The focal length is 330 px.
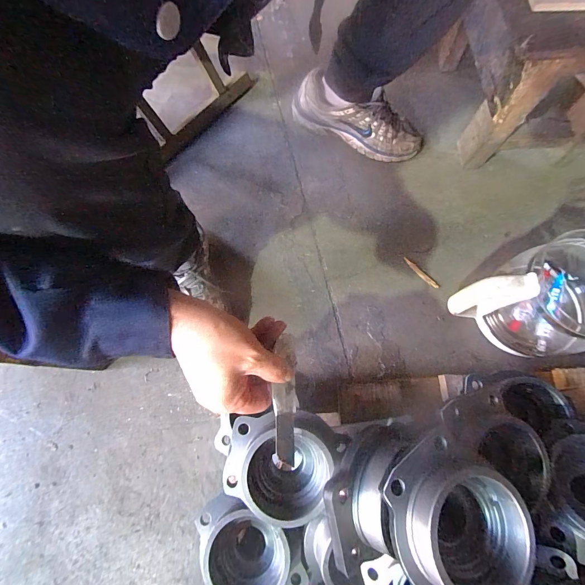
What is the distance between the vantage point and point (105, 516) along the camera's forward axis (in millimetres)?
497

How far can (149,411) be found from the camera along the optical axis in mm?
542

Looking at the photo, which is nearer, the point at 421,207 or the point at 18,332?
the point at 18,332

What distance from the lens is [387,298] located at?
58.9cm

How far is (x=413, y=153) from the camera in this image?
26.54 inches

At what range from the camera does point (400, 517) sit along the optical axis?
0.237 meters

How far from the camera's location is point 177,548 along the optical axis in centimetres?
48.0

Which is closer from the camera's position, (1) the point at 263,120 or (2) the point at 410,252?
(2) the point at 410,252

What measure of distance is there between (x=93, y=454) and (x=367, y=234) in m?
0.607

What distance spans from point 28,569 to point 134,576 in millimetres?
160

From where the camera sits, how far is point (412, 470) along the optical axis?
0.823ft

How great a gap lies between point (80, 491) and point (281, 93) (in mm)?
867

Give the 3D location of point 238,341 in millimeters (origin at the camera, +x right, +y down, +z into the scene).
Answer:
(-41, 37, 247)

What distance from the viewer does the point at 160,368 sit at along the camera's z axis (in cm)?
56.4

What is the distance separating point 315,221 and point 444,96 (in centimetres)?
43.5

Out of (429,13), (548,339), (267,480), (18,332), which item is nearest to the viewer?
(18,332)

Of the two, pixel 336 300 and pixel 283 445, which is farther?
pixel 336 300

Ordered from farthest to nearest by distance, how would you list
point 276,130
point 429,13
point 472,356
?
point 276,130 → point 472,356 → point 429,13

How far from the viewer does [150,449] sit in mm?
524

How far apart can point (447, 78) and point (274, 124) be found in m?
0.409

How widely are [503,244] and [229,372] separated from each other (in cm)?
60.1

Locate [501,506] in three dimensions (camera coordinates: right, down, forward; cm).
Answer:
(15.8, 16.2, 24.8)

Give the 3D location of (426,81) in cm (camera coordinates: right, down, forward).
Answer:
(31.3, -49.3, 76.6)
